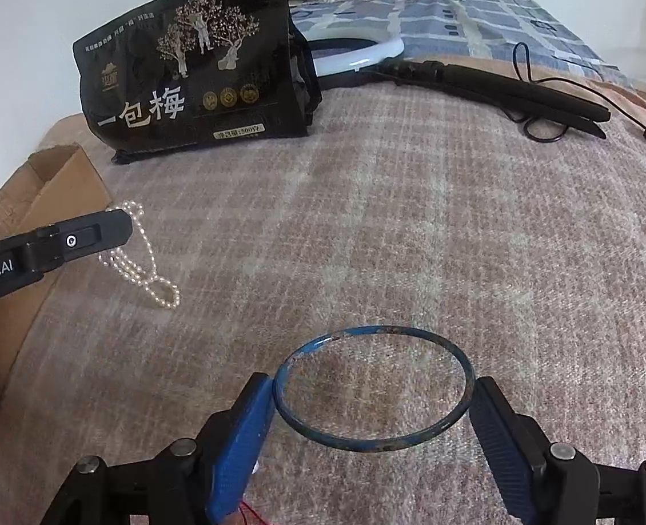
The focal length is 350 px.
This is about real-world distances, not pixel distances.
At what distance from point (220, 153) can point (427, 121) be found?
176 millimetres

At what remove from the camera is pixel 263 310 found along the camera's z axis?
0.18 meters

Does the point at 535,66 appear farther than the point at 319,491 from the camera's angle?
Yes

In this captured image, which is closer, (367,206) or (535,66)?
(367,206)

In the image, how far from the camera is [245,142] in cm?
29.0

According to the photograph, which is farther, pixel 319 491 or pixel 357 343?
pixel 357 343

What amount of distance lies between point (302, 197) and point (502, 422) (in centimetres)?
18.5

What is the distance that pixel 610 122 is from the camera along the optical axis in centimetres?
24.4

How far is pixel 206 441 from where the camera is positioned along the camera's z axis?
7.4 centimetres

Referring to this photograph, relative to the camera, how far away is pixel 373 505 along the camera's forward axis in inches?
4.39

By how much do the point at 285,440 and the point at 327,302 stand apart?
70 mm

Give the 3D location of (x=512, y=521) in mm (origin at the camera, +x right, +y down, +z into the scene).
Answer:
(70, 100, 94)

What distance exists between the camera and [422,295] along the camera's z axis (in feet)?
0.55

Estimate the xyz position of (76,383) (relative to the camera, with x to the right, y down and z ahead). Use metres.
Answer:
(-0.157, 0.070, 0.171)

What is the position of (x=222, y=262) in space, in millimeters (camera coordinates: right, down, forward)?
(-60, 0, 205)

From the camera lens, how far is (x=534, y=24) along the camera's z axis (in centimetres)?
56.5

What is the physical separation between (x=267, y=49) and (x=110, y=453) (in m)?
0.28

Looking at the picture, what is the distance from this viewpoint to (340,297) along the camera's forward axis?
17.4 centimetres

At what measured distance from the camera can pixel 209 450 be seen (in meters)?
0.07

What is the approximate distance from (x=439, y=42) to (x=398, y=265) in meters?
0.47

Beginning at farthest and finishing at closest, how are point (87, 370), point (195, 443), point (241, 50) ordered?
point (241, 50) → point (87, 370) → point (195, 443)

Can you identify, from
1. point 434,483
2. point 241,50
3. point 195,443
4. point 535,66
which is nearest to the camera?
point 195,443

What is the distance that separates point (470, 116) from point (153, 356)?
294 millimetres
